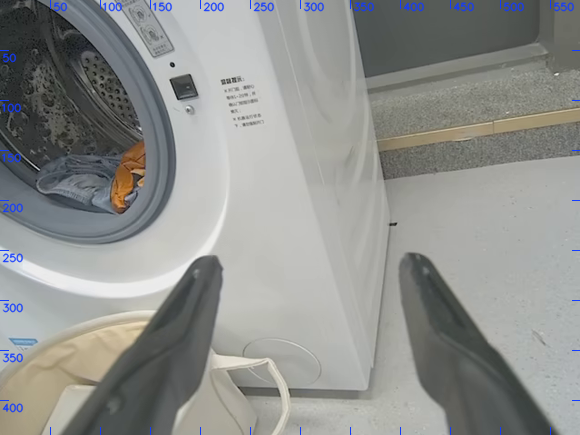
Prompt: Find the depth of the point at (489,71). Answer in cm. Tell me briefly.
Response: About 115.3 cm from the camera.

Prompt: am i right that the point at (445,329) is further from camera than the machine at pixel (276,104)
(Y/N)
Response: N.

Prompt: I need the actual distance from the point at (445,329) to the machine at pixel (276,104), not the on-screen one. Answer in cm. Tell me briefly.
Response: I'd say 33.8 cm.

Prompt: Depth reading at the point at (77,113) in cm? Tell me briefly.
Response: About 67.4 cm from the camera.

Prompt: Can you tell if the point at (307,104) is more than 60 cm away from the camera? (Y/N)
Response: N.

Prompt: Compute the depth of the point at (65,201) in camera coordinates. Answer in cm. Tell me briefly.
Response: Maybe 63.1 cm.

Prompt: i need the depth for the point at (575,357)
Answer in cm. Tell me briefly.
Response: I'd say 58.4 cm.

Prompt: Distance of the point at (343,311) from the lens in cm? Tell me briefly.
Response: 52.5 cm from the camera.

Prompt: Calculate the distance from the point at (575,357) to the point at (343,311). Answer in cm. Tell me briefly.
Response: ~33.4 cm

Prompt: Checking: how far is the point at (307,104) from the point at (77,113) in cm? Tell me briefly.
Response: I get 39.9 cm.

